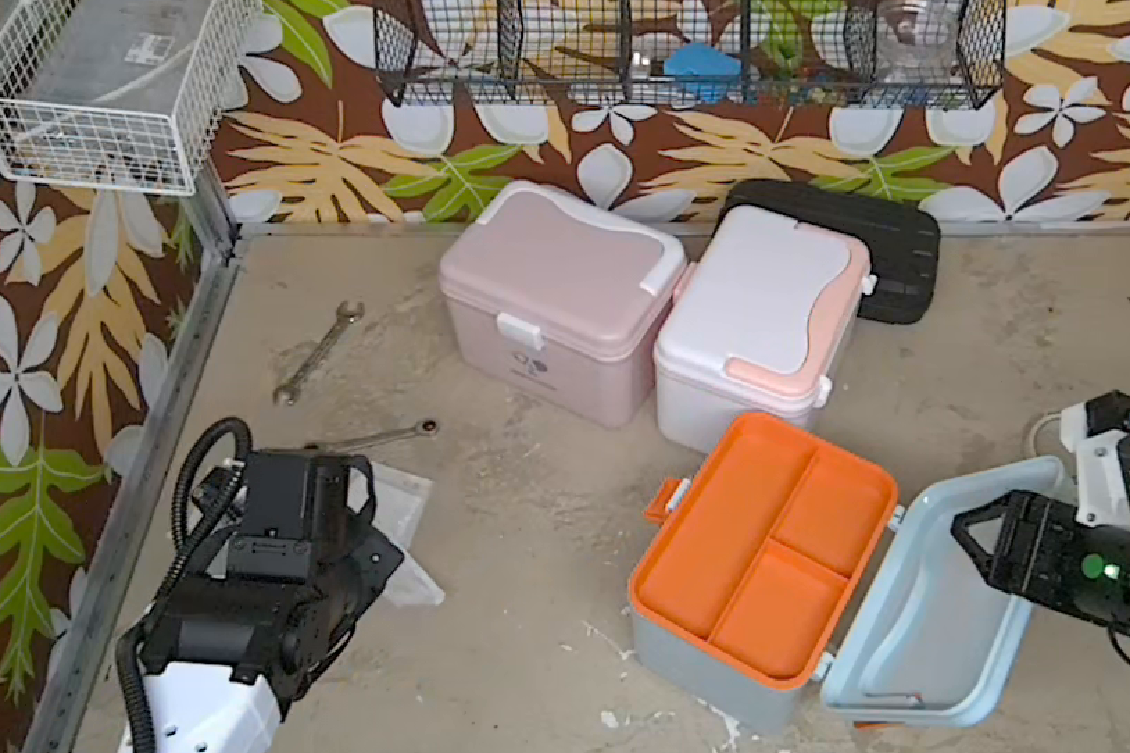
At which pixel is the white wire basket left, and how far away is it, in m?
(111, 57), 0.871 m
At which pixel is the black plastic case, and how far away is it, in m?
(901, 241), 1.152 m
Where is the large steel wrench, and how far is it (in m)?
(285, 393), 1.085 m
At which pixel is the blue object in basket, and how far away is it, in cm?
(707, 72), 96.0 cm
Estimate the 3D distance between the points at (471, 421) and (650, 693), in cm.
34.0
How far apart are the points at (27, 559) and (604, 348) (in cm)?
54.2
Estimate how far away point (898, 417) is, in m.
1.067
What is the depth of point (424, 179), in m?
1.224
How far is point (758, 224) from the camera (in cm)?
102.7
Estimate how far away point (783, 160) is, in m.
1.199
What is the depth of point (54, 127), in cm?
78.5
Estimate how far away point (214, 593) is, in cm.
56.0
